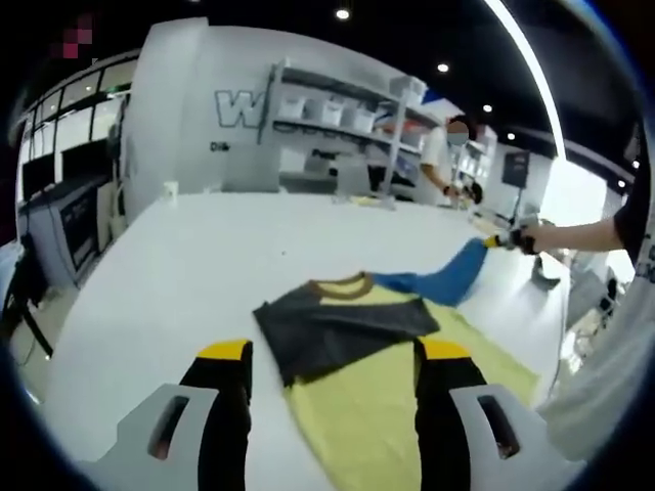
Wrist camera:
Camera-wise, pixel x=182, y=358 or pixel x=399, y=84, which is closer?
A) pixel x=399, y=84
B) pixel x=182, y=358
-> B
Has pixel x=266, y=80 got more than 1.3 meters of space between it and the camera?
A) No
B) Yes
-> B
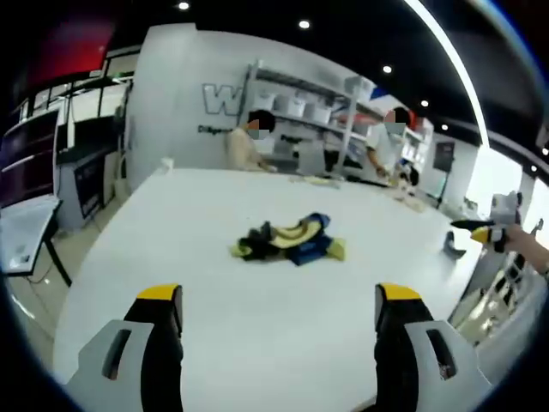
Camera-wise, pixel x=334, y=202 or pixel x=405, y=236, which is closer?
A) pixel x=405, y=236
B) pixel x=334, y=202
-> A
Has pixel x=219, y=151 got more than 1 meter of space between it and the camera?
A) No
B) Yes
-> B
